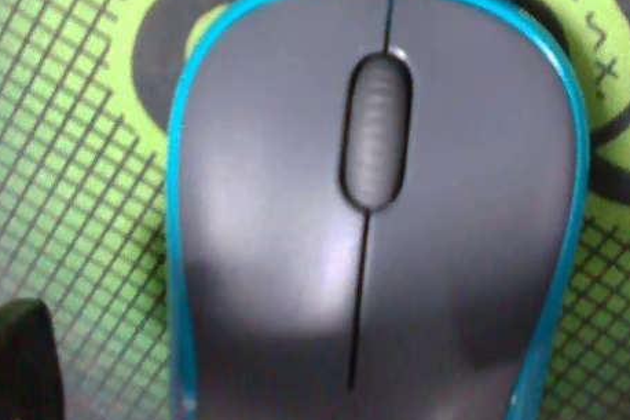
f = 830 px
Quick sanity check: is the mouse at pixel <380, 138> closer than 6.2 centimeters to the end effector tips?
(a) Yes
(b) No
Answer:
a
